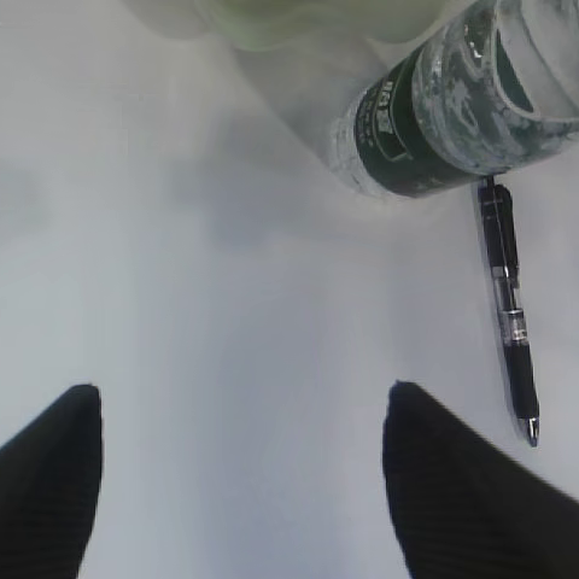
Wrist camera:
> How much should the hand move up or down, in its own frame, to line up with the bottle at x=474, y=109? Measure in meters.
It's 0.053 meters up.
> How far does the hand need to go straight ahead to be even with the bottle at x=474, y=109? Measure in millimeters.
Roughly 90 millimeters ahead of the tips.
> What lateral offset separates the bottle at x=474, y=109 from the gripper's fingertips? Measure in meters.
I'd say 0.072 meters to the right.
